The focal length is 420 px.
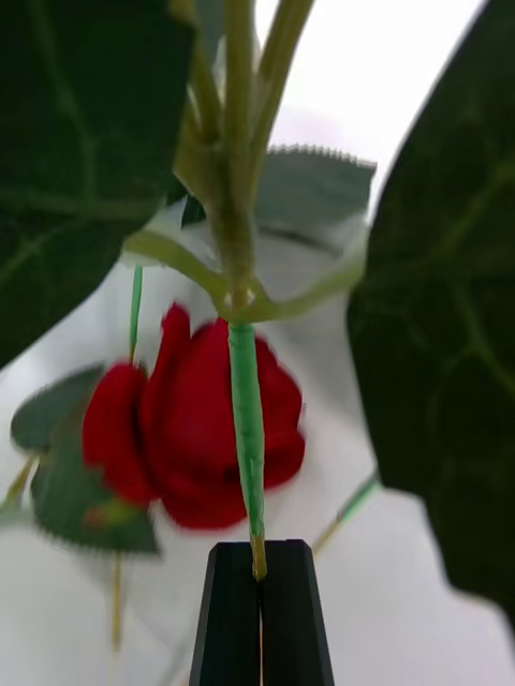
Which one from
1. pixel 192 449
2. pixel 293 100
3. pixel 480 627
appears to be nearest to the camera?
pixel 192 449

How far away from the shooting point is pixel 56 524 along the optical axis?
6.49 inches

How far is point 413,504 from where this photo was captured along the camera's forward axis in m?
0.194

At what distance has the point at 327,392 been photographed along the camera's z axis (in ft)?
0.692

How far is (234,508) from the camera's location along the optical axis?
0.549 ft

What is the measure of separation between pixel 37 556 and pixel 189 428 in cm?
12.1

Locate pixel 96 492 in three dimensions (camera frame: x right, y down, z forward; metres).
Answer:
(-0.059, 0.056, 0.158)

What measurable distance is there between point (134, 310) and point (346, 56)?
8.30 inches

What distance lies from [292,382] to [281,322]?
0.192 feet

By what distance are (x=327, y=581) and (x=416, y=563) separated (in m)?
0.041

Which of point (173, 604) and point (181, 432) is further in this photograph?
point (173, 604)

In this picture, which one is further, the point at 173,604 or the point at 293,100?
the point at 293,100

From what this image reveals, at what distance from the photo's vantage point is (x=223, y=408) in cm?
14.5

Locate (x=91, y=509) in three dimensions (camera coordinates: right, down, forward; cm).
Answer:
(-6.0, 6.2, 15.6)

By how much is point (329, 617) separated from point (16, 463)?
16.6cm

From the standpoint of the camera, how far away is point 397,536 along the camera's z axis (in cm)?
19.1

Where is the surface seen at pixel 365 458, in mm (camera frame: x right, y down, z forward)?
(54, 54, 201)

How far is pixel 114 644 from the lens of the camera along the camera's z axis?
186 mm

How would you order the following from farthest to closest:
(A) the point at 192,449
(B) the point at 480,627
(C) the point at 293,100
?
(C) the point at 293,100 → (B) the point at 480,627 → (A) the point at 192,449

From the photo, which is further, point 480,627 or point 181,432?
point 480,627

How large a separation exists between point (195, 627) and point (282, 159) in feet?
0.803

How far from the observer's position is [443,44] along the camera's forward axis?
0.264 metres

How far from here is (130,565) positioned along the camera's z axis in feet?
0.639
